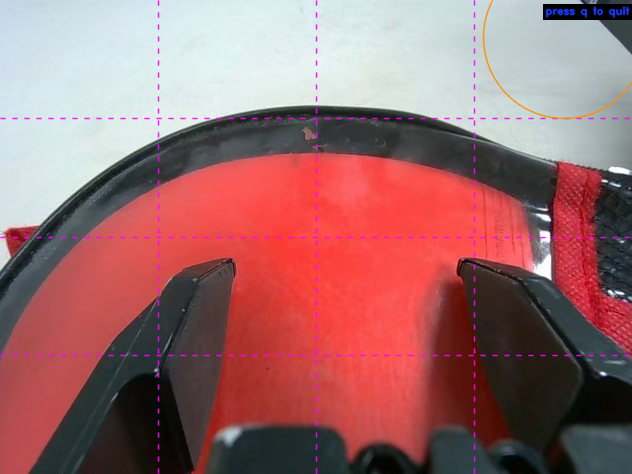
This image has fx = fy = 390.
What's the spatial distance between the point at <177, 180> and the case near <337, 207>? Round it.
Roughly 0.06 meters
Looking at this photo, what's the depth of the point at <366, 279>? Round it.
Roughly 0.11 meters
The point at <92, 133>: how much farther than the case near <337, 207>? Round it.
Roughly 0.05 meters
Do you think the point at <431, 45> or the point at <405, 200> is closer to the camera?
The point at <405, 200>
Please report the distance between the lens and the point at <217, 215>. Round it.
Roughly 0.13 meters
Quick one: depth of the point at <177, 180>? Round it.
Roughly 0.15 meters
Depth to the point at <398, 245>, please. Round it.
Roughly 0.12 meters
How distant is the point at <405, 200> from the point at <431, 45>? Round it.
Roughly 0.15 meters
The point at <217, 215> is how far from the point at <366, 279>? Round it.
Roughly 0.06 meters
